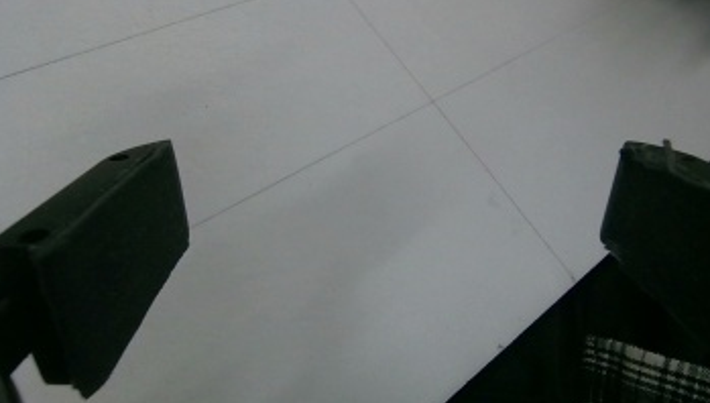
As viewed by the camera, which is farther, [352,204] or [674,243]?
[352,204]

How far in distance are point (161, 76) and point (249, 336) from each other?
0.118 meters

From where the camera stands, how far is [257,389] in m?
0.153

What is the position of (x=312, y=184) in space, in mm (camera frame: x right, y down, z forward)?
(-18, -7, 188)

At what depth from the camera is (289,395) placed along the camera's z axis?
0.154 m

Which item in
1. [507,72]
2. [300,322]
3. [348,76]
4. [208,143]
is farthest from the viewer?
[507,72]

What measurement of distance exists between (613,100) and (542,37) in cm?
5.5

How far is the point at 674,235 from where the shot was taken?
0.074m

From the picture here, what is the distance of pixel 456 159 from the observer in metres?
0.208

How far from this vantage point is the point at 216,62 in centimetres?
20.3

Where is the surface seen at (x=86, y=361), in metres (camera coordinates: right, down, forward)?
(-0.039, 0.023, 0.065)

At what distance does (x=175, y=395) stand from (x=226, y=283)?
0.040m

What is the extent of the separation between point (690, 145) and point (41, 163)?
0.320 meters

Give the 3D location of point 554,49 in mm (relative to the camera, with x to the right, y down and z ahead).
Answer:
(116, -88, 252)

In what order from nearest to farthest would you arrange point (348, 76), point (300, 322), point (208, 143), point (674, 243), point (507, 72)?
point (674, 243) < point (300, 322) < point (208, 143) < point (348, 76) < point (507, 72)

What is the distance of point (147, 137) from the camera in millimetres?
181

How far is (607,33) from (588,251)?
0.151m

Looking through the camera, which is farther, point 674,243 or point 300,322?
point 300,322

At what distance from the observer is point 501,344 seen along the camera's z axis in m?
0.178

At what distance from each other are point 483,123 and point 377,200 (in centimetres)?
7.3

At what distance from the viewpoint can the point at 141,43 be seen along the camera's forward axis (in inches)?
7.81

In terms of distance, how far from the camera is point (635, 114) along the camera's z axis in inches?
9.67

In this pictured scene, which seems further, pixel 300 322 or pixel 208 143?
pixel 208 143
